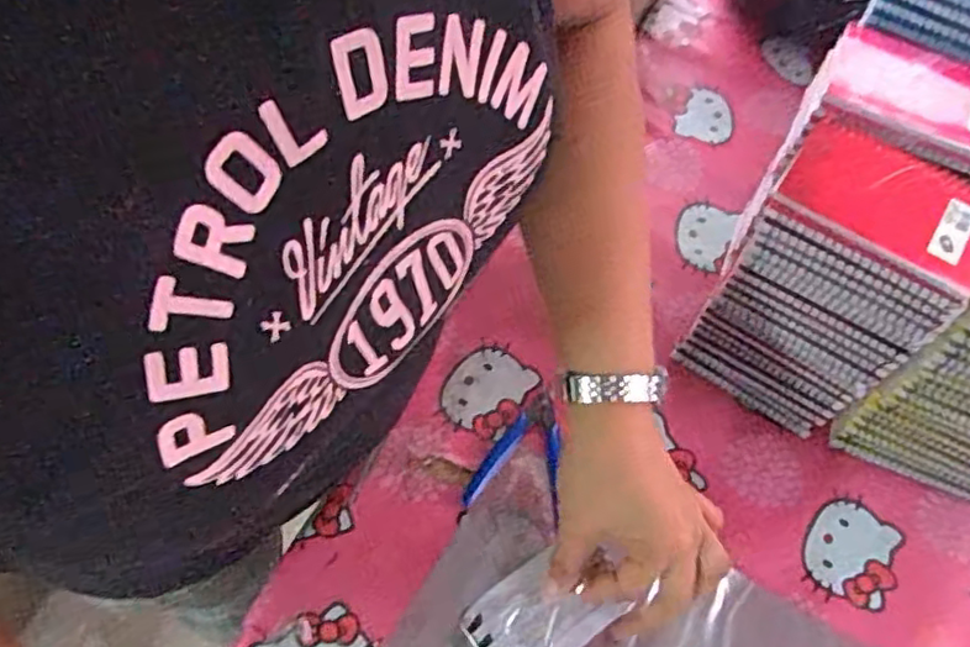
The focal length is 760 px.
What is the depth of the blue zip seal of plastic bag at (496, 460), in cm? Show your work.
Opposite edges: (528, 416), (461, 501)
Real span ≈ 8.9 cm
Span in the image = √((528 − 461)² + (501 − 416)²) = 108 px
Depth = focal length × real span / span in the image = 760 × 8.9 / 108 = 62.6 cm
